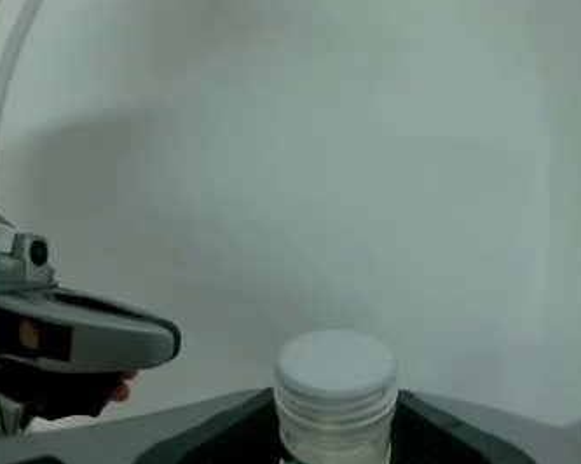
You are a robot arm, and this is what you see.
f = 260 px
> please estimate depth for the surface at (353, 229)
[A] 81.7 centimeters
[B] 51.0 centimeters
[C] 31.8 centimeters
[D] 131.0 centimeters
C
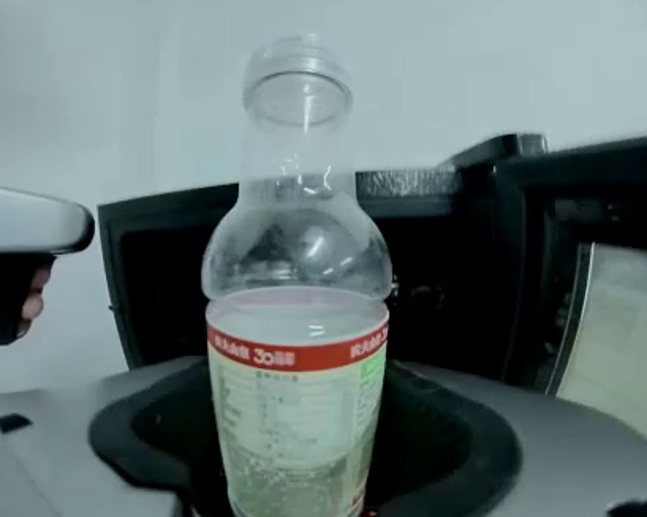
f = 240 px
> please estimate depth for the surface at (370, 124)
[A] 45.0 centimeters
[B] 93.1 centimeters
A
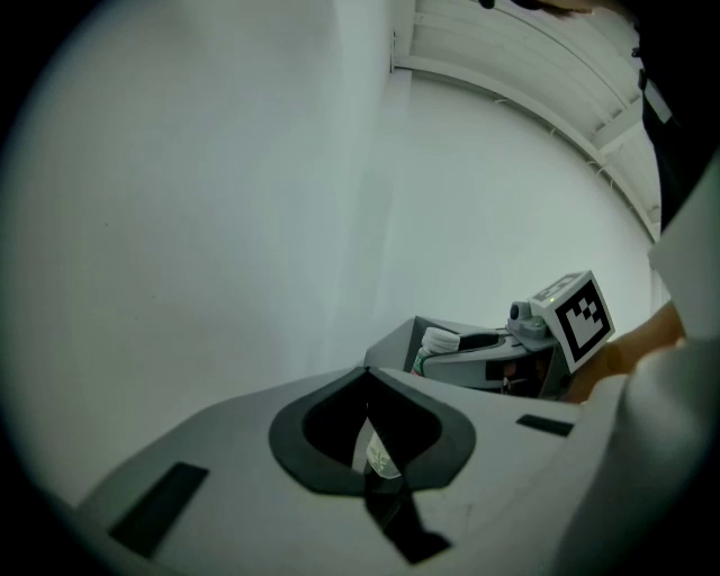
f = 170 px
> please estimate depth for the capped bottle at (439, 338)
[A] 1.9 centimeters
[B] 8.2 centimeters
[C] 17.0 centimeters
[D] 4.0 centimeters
C
